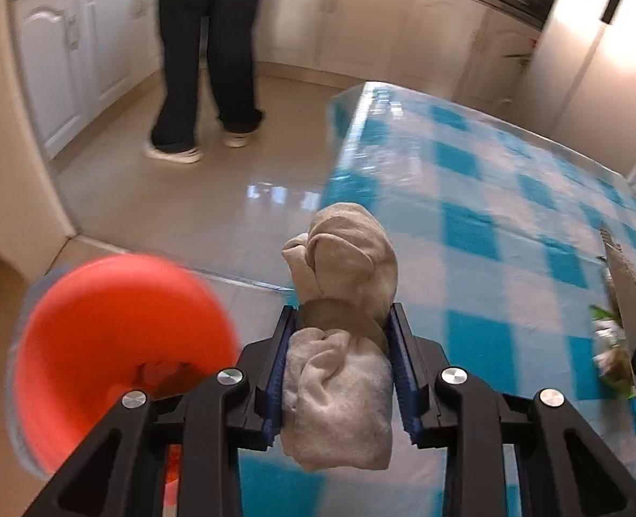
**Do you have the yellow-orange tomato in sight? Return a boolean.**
false

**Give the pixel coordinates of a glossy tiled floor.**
(219,203)

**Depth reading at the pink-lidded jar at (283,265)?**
I can't tell, because I don't see any pink-lidded jar.

